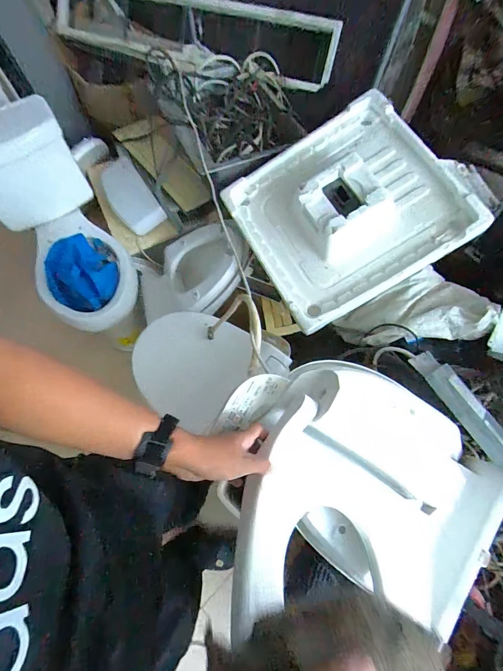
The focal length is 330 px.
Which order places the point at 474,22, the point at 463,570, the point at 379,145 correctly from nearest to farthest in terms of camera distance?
the point at 463,570 < the point at 379,145 < the point at 474,22

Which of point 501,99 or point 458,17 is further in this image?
point 501,99

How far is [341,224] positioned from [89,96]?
1621 mm

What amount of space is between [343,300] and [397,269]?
183 millimetres

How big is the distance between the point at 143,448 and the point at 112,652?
7.04 inches

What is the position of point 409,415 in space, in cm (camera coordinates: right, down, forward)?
(33.9, 17.3, 71.0)

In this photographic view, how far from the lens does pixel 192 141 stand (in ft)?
4.56

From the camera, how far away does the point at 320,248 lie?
1.05 metres

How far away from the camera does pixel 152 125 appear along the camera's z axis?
4.956 feet

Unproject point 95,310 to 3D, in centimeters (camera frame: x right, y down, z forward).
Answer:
(-61.3, -9.6, 130.2)

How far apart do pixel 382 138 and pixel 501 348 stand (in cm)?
75.4

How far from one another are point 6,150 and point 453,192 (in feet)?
5.16

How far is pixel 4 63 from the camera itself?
157.9 cm

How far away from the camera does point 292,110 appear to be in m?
1.39

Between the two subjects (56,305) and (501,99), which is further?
(501,99)

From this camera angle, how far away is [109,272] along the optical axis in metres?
1.43

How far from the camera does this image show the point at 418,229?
3.309 ft

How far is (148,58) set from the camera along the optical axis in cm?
158.5

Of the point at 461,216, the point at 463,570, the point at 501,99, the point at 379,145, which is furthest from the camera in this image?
the point at 501,99

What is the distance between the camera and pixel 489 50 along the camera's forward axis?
131.1 cm

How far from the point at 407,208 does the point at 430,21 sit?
0.71 metres

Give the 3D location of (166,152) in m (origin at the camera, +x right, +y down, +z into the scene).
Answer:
(-0.390, -0.837, 1.527)

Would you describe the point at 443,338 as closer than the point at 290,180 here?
Yes
